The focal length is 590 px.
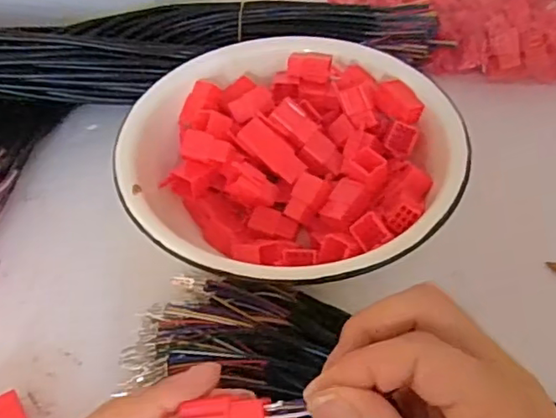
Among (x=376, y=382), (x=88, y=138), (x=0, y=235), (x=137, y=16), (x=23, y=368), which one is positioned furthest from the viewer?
(x=137, y=16)

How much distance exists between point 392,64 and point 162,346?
0.25 meters

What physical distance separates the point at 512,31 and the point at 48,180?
38.7cm

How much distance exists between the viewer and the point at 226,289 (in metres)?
0.34

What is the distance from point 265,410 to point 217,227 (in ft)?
0.61

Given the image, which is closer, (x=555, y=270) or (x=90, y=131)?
(x=555, y=270)

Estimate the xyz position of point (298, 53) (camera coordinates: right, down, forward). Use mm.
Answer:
(15, -114, 425)

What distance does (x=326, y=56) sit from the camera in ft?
1.39

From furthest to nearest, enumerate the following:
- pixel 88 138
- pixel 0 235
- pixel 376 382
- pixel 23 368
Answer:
pixel 88 138 > pixel 0 235 > pixel 23 368 > pixel 376 382

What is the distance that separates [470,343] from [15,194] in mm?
348

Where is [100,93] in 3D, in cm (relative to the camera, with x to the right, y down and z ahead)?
(-14.7, -9.5, 48.3)

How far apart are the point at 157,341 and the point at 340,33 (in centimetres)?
31.1

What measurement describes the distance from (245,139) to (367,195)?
0.09 metres

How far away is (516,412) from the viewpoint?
0.607 feet

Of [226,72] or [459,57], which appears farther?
[459,57]

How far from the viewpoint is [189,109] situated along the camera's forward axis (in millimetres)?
415

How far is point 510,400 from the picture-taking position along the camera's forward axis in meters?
0.19

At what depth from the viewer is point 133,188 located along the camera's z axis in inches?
13.51

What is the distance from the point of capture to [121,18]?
1.700ft

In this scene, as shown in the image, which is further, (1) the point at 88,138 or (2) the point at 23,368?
(1) the point at 88,138

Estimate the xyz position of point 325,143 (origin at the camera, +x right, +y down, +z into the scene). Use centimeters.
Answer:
(3.2, -4.5, 39.4)

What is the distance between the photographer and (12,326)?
36.4 centimetres

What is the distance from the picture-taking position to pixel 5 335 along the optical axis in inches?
14.15
